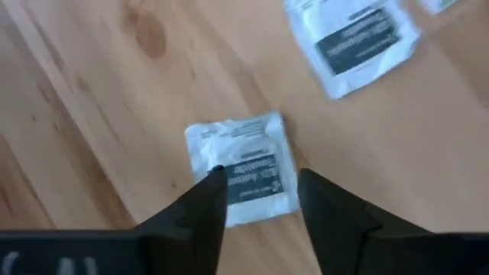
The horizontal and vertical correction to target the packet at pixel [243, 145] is 1.2 cm to the left and 1.0 cm up.
